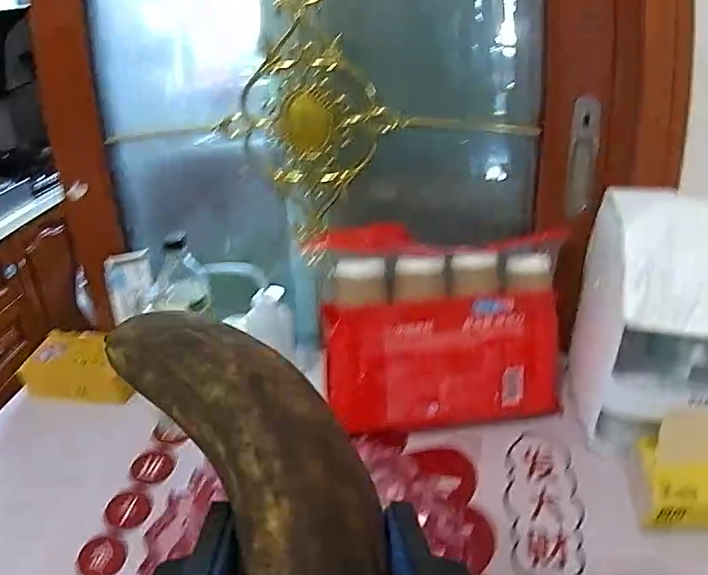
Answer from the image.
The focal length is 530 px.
**Question:** In this image, which is closer: point (241, 418) or point (661, 377)?
**Answer:** point (241, 418)

**Question:** Would you say point (234, 187) or point (222, 384) is farther from the camera?
**Answer:** point (234, 187)

**Question:** Pick the farther one: point (593, 135) or point (707, 234).
**Answer:** point (593, 135)

